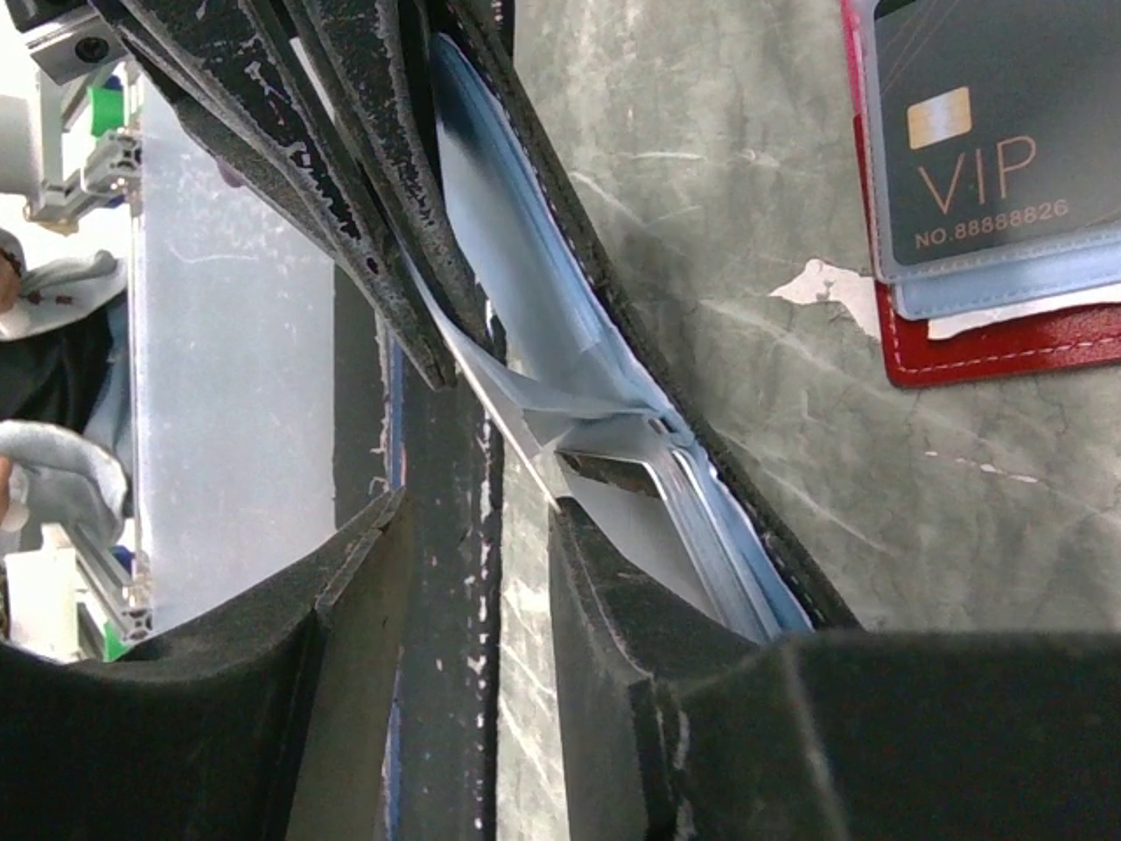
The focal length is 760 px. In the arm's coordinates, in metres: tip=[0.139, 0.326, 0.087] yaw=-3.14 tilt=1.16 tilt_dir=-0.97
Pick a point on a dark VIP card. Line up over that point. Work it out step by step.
Dark VIP card: at (1055, 106)
Where the gripper would land: (716, 487)
Offset right in the image ≈ 0.077 m
Offset up in the image ≈ 0.071 m
Image right, in the arm's axes = (cos(yaw), sin(yaw)) = (cos(-3.14), sin(-3.14)) = (-1.000, -0.002)
Image up, in the arm's axes = (-sin(yaw), cos(yaw)) = (0.002, -1.000)
Move = offset right · image right + offset up · image up = 0.077 · (-1.000, -0.002) + 0.071 · (0.002, -1.000) = (-0.077, -0.071) m
New position = tip + move = (0.139, 0.326) + (-0.077, -0.071) = (0.062, 0.255) m
Distance to move = √((-0.077)² + (-0.071)²) = 0.105 m
Already lined up (within 0.02 m)? 0.105 ≥ 0.02, so no
